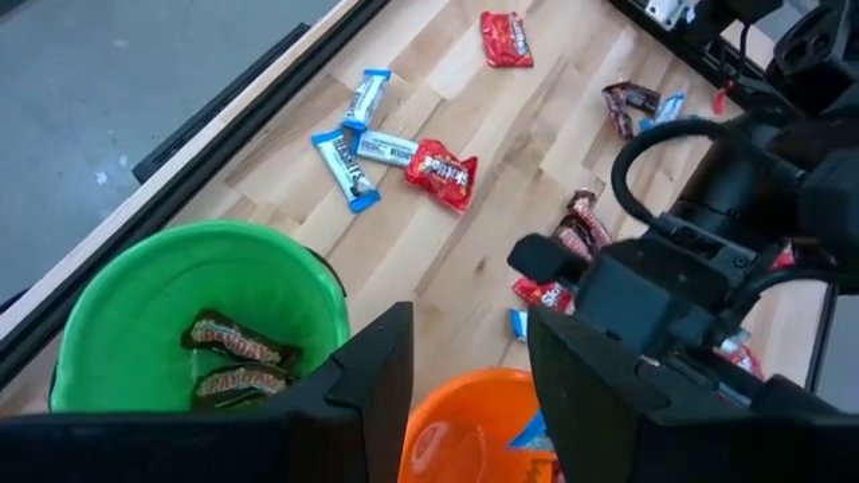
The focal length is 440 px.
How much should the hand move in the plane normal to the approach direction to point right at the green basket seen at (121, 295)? 213 mm to the left, 71 mm down
